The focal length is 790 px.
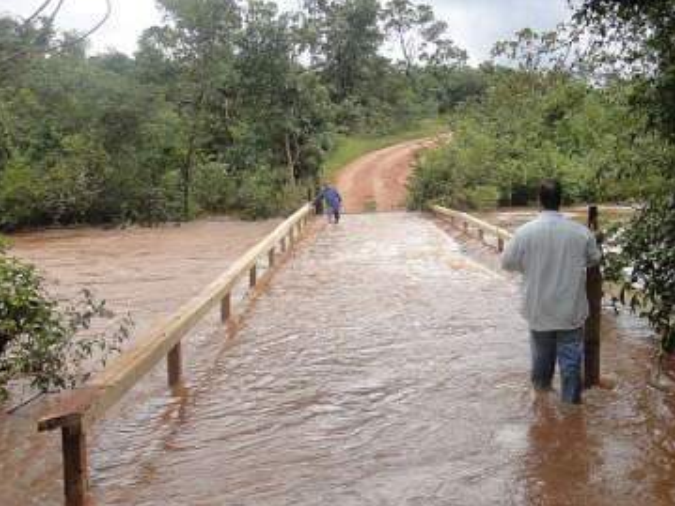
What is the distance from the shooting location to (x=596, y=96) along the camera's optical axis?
25.4 ft

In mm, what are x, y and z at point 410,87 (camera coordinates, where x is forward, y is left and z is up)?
(58601, -5483, 12331)

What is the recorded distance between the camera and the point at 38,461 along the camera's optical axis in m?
5.66

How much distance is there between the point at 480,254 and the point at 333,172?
25.8 metres

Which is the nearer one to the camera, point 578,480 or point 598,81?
point 578,480

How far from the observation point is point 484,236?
17650 mm

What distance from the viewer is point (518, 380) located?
21.8 feet

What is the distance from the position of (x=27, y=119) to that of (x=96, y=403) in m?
27.9

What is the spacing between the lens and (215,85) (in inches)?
1159

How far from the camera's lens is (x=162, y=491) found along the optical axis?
15.8 ft

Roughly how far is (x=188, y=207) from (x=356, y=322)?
20690mm

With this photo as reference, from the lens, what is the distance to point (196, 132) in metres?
29.4

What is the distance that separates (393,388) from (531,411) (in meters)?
1.33

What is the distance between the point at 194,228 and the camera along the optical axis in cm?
2691

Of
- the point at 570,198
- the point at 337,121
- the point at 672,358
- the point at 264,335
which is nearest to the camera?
the point at 672,358

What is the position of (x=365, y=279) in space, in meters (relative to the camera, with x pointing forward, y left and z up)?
(12.89, -0.47, -0.43)

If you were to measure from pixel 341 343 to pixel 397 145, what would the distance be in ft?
134

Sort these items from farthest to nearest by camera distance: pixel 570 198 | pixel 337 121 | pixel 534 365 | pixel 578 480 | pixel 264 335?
pixel 337 121
pixel 570 198
pixel 264 335
pixel 534 365
pixel 578 480

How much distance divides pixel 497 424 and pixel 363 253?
36.2 feet

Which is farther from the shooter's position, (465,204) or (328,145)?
(328,145)

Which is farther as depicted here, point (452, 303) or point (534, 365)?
point (452, 303)

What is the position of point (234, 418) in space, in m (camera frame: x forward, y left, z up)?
(6.18, 0.78, -1.26)

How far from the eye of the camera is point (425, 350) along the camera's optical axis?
8.01 m
